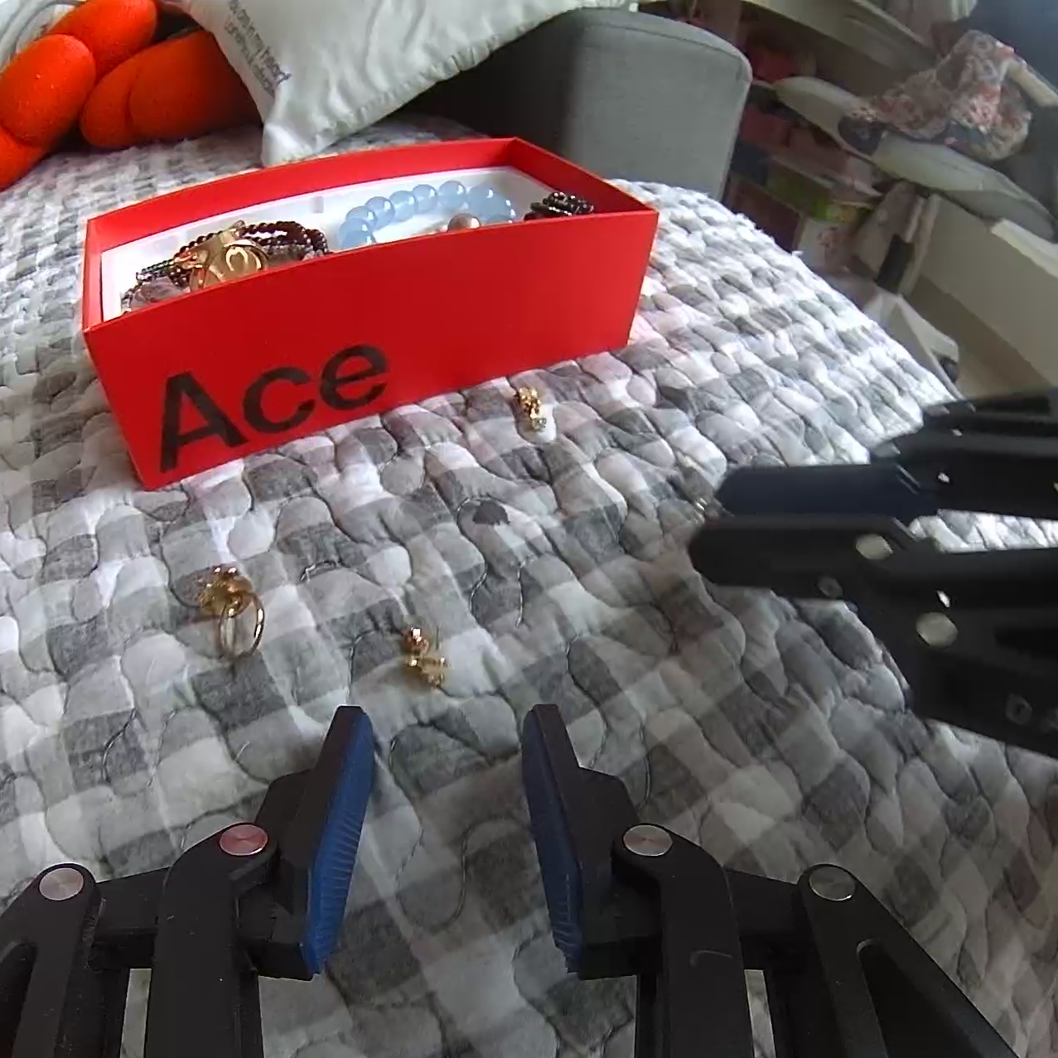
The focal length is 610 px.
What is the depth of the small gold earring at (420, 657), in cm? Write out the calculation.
True span ≈ 1.4 cm
Opposite edges: (403, 635), (441, 684)
Apparent span = √((441 − 403)² + (684 − 635)²) = 62 px
Distance from the camera = focal length × true span ÷ apparent span = 610 × 1.4 ÷ 62 = 13.8 cm
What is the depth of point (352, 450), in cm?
17.8
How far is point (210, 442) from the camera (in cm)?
16.5
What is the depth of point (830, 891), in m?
0.059
